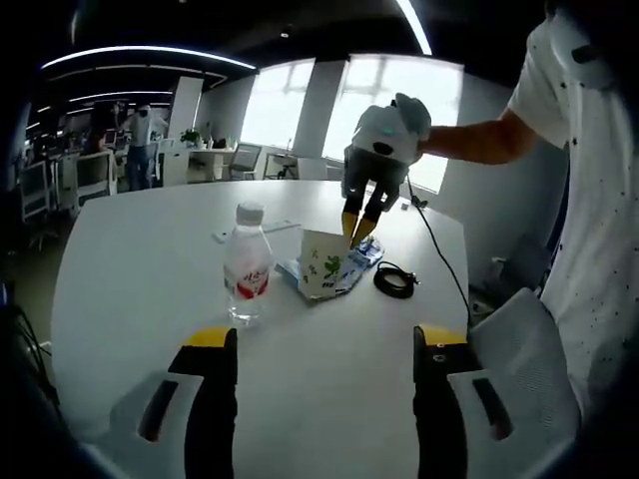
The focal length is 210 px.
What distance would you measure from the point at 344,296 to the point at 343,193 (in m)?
0.217

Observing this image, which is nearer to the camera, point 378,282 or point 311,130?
point 378,282

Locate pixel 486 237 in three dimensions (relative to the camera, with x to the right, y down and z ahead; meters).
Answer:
(1.902, -0.007, 1.953)

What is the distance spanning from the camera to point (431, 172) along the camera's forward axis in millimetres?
2252

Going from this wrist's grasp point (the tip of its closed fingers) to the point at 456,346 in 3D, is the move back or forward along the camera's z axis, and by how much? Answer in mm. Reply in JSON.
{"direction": "back", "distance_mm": 48}

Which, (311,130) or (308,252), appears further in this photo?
(311,130)

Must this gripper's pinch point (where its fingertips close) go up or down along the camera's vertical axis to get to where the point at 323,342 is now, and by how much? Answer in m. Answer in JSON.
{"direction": "down", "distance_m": 0.107}

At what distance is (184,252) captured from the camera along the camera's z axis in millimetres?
389

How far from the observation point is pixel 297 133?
3224mm

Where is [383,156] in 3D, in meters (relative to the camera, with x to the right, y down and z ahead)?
(0.069, -0.097, 0.230)

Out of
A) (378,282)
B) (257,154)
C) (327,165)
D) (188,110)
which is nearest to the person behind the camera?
(378,282)

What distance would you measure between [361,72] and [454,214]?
2.442m

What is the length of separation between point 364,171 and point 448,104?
2665 millimetres

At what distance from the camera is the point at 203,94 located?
15.678 ft

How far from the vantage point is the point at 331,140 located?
9.716 feet

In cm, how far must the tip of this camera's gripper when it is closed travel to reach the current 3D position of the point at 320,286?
14.2

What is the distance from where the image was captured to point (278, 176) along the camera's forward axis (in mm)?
3217

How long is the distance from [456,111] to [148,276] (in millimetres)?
2942

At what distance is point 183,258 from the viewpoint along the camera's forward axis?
370mm

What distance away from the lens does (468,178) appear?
196.7 centimetres

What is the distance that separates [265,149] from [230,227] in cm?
362.1

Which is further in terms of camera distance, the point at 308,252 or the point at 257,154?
the point at 257,154

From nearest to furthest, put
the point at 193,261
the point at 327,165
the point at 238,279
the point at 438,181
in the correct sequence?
the point at 238,279 → the point at 193,261 → the point at 438,181 → the point at 327,165

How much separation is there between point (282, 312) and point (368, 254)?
0.333m

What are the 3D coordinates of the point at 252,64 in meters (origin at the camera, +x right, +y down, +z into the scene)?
(-1.630, -3.831, 3.250)

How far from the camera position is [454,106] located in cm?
183.0

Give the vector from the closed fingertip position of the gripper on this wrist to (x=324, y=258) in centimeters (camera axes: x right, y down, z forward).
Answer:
(0.2, -2.4, 13.2)
